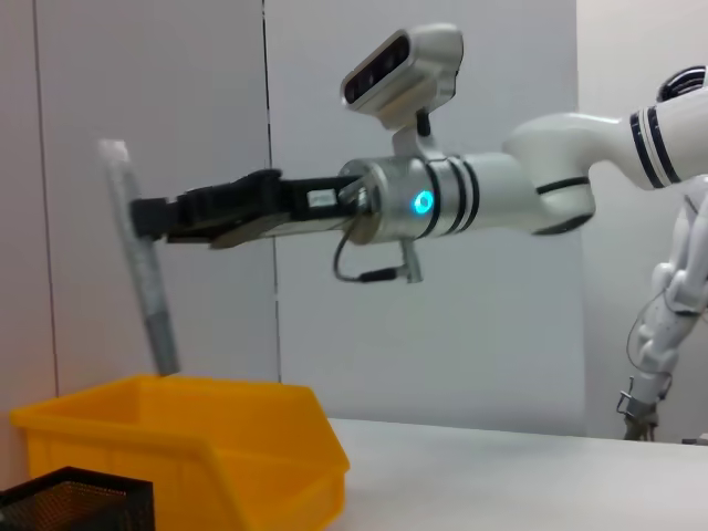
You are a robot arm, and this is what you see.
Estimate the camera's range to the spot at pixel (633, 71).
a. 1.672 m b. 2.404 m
b
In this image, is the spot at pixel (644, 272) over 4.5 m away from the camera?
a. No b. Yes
a
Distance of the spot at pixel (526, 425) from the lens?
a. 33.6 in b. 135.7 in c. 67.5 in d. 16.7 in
a
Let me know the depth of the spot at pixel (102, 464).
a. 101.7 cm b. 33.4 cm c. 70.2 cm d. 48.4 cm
d
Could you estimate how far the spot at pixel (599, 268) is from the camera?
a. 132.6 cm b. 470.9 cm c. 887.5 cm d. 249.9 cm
d
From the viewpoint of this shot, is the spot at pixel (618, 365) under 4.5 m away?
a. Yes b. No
a
